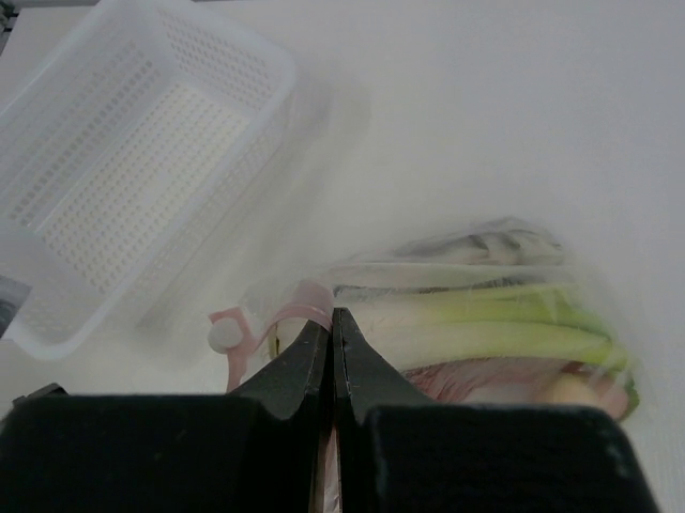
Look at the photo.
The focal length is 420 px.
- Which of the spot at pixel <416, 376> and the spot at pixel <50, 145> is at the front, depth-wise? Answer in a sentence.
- In this photo, of the spot at pixel <416, 376> and the spot at pixel <50, 145>, the one closer to the camera is the spot at pixel <416, 376>.
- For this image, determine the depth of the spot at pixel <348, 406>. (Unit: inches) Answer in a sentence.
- The estimated depth of the spot at pixel <348, 406> from the camera is 2.8 inches.
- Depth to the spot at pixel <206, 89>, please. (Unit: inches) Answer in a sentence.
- From the lens, the spot at pixel <206, 89> is about 20.4 inches away.
